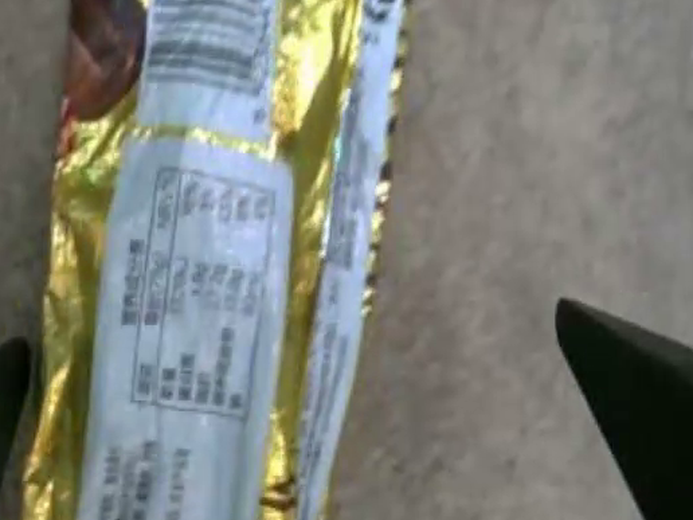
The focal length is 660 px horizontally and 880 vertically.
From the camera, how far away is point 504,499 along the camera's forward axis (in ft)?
0.58

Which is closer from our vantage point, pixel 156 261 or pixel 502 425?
pixel 156 261

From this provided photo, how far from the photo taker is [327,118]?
0.13m

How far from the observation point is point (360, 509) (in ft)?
0.52

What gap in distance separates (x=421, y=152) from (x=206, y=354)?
65 millimetres

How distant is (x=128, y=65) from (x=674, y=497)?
0.10 m

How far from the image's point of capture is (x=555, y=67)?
0.563 feet

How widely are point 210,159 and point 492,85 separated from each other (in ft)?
0.25

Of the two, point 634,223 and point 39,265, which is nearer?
point 39,265

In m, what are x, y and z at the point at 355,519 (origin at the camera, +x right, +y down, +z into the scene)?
(0.001, 0.046, 0.156)

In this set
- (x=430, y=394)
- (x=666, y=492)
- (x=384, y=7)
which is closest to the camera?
(x=666, y=492)

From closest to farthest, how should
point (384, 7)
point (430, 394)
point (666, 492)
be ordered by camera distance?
1. point (666, 492)
2. point (384, 7)
3. point (430, 394)

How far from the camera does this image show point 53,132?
0.385 feet

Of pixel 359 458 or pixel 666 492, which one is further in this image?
pixel 359 458

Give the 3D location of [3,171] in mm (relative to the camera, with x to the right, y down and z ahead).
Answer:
(-63, -12, 114)

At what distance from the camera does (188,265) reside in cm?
11.5

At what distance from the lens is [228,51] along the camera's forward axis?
0.379 feet

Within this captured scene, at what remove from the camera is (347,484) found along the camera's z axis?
0.15 m

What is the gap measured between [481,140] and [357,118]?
42 millimetres

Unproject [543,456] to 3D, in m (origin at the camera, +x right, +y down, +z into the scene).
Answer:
(0.050, 0.039, 0.182)

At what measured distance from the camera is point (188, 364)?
0.12 metres

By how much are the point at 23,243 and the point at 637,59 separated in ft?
0.51

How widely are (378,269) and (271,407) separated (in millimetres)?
40
